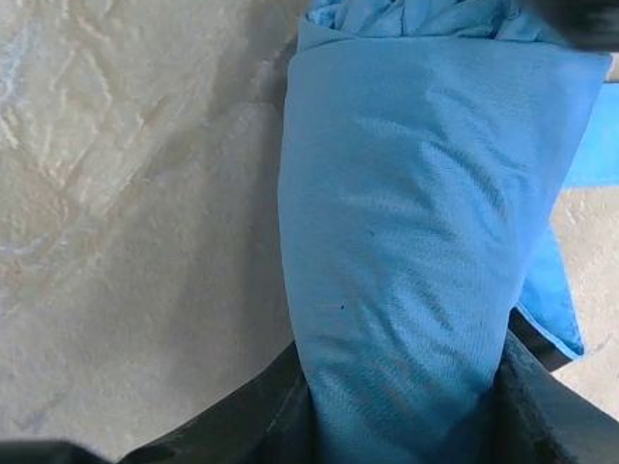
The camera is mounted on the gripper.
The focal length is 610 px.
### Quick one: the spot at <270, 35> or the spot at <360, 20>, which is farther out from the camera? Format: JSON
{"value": "spot at <270, 35>"}

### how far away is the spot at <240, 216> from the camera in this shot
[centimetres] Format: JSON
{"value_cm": 14.1}

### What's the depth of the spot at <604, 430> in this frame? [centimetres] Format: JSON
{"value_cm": 8.5}

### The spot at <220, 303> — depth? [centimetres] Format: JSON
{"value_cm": 14.8}

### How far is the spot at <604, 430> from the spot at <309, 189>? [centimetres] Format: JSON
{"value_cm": 6.1}

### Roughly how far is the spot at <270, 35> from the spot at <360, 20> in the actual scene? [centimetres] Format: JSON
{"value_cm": 3.2}

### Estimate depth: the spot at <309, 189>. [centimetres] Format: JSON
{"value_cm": 10.5}

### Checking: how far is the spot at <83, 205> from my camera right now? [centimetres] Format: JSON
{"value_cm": 12.9}

